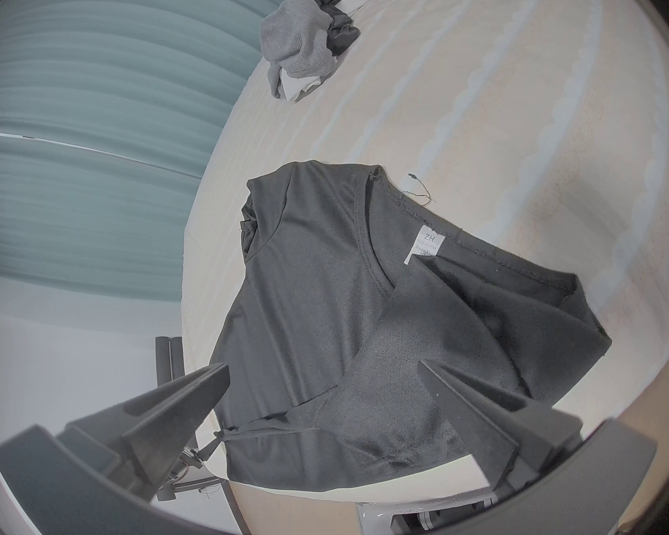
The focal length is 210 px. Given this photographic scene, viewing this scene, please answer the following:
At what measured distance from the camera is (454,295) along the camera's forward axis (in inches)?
4.69

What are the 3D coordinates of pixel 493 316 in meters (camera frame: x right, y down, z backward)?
(0.093, 0.029, -0.103)

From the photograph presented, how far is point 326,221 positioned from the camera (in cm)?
21.2

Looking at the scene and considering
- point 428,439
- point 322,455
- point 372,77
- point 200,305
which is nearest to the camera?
point 428,439

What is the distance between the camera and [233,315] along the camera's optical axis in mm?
353

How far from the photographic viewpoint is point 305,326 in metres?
0.219

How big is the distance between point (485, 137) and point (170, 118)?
1660 mm

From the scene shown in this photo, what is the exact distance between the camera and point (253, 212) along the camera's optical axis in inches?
13.54

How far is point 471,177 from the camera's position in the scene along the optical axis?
0.127 meters

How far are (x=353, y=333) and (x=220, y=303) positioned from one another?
0.403 m

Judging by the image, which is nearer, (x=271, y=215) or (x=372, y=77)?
(x=372, y=77)

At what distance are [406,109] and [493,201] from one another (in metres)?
0.124

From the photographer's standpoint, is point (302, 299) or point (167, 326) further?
point (167, 326)

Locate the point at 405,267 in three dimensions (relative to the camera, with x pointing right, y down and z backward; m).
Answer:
(0.053, 0.000, -0.152)

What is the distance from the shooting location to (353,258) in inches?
7.33

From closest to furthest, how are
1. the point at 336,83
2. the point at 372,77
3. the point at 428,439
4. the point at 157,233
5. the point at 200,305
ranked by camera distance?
1. the point at 428,439
2. the point at 372,77
3. the point at 336,83
4. the point at 200,305
5. the point at 157,233

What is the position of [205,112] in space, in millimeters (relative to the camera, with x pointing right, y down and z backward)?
(-828, -1021, -1003)

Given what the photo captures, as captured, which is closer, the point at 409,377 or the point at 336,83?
the point at 409,377

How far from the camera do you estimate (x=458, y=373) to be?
0.074 meters

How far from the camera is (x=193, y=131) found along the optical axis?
1.053 meters

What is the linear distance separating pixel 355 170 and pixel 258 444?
0.402 meters

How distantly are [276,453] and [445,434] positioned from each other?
0.239 metres

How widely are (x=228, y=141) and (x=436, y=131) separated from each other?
0.894m
